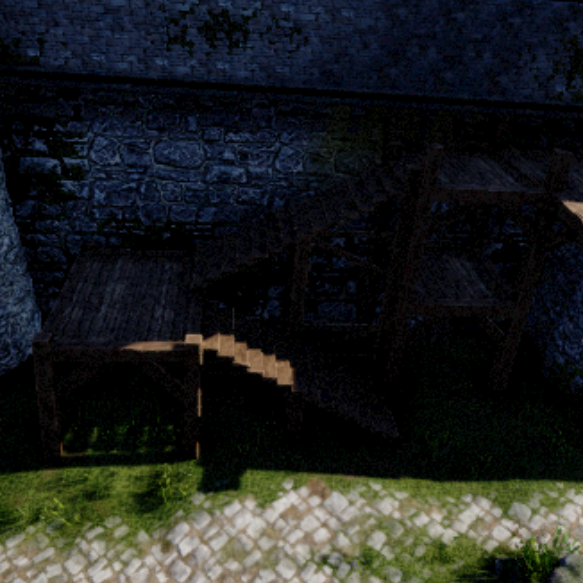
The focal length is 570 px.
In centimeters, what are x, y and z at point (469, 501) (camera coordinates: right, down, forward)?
(386, 434, 1349)

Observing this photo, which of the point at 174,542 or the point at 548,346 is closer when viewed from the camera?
the point at 174,542

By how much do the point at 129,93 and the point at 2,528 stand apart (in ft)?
32.1

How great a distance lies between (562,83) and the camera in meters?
14.6

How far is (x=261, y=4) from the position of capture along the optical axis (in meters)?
12.7

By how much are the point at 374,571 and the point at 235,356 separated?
4.80 metres

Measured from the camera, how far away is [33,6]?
40.4 feet

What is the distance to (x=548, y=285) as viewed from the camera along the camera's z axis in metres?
18.1

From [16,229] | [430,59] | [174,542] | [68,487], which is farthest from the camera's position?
[16,229]

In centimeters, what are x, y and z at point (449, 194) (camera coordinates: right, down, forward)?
(355, -229, 1265)

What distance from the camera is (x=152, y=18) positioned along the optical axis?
1271 centimetres

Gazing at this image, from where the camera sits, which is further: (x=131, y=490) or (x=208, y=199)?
(x=208, y=199)

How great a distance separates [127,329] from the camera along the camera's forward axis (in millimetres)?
12437

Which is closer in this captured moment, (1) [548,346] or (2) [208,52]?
(2) [208,52]

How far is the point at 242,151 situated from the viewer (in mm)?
15293

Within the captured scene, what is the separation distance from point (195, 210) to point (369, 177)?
17.0 feet

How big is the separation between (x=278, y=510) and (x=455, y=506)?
3830mm

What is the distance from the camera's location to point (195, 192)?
52.0ft

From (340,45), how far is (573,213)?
666 cm

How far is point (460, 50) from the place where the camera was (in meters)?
13.8

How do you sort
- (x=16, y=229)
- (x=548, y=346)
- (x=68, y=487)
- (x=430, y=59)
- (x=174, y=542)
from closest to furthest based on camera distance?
(x=174, y=542)
(x=68, y=487)
(x=430, y=59)
(x=16, y=229)
(x=548, y=346)

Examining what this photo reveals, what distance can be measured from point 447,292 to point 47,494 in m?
10.2

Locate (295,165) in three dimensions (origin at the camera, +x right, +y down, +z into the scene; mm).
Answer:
(125, -3655, 15673)
